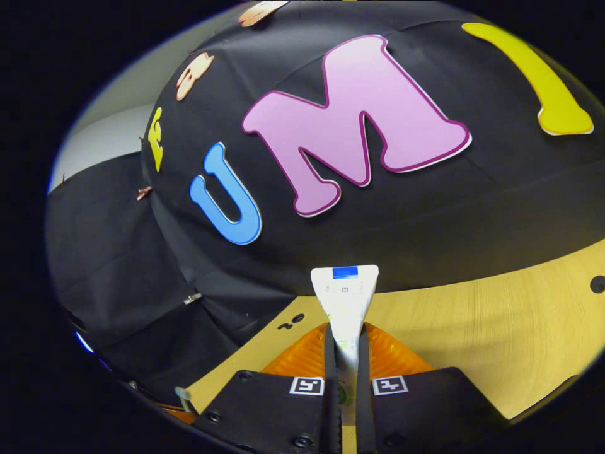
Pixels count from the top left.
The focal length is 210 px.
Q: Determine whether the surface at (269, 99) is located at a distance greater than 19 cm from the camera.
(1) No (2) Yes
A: 2
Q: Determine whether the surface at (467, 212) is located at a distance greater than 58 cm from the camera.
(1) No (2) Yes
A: 1
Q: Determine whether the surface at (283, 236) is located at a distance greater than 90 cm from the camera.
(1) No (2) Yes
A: 1
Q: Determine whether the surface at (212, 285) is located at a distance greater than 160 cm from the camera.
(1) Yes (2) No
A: 2
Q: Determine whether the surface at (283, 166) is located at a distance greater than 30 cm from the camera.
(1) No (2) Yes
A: 2
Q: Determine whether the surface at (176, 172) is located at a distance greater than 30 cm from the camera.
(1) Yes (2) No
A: 1
